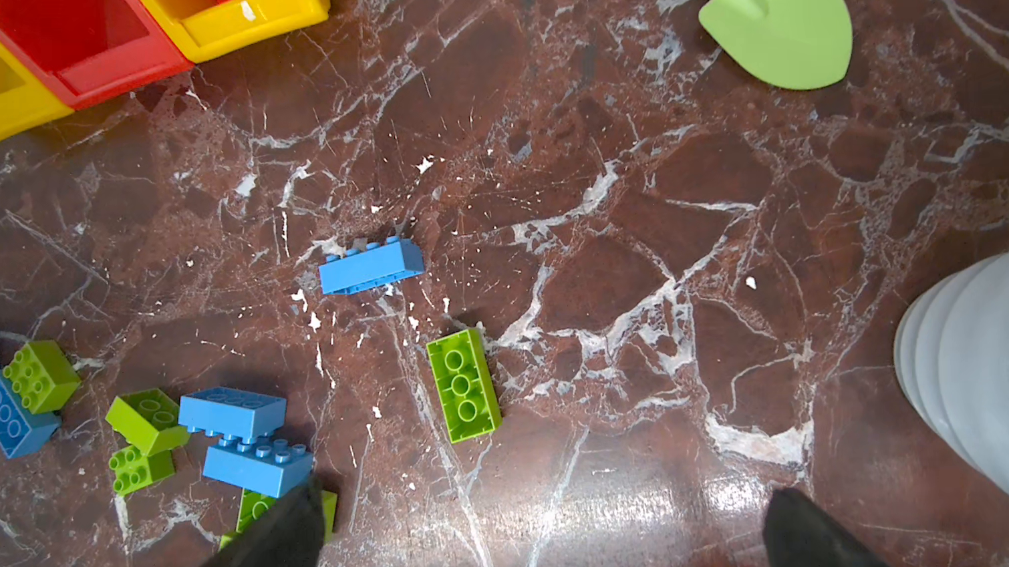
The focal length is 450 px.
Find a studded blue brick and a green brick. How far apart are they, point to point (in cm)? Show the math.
Studded blue brick: pixel (244, 415), depth ≈ 32.1 cm
Green brick: pixel (462, 379), depth ≈ 30.9 cm
Difference across the image ≈ 15.9 cm
Depth difference = 32.1 - 30.9 = 1.2 cm
Total distance = √(difference across the image² + depth difference²) = √(15.9² + 1.2²) = 15.9 cm
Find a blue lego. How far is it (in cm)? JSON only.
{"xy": [373, 265], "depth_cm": 31.1}
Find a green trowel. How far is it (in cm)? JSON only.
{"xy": [774, 17], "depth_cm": 29.9}
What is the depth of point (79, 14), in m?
0.391
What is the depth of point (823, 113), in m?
0.292
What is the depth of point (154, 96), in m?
0.399
